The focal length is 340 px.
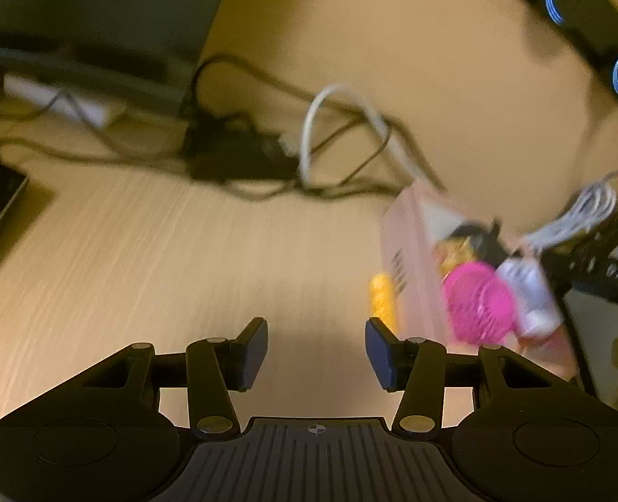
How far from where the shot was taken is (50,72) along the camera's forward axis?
0.171 m

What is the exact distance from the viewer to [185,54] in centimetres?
17.6

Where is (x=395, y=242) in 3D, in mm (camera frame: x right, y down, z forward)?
(84, -8, 329)

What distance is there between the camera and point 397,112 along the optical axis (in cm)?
34.2

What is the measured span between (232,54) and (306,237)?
20.1 cm

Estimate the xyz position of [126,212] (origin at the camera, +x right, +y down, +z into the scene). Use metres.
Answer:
(-0.146, -0.030, 0.248)

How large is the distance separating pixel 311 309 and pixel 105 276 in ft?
0.515

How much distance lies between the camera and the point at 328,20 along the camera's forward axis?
0.275 meters

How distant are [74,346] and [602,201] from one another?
568 millimetres

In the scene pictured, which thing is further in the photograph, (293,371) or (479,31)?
(479,31)

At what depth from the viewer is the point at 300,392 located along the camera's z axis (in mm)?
219

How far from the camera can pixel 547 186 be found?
15.08 inches

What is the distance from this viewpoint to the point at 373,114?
33.4cm

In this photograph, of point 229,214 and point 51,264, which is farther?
point 229,214

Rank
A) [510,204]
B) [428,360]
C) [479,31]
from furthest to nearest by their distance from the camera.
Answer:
1. [510,204]
2. [479,31]
3. [428,360]

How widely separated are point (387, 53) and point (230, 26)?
159mm

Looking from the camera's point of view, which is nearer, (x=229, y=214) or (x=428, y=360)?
(x=428, y=360)

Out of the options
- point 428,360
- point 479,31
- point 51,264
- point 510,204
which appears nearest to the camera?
point 428,360

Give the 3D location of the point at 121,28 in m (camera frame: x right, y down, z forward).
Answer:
(-0.120, -0.139, 0.159)

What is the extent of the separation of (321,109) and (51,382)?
0.343 metres

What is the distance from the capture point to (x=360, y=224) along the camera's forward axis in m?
0.362

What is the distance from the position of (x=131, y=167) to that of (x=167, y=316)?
0.151 meters

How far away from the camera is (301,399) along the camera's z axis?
0.216 m
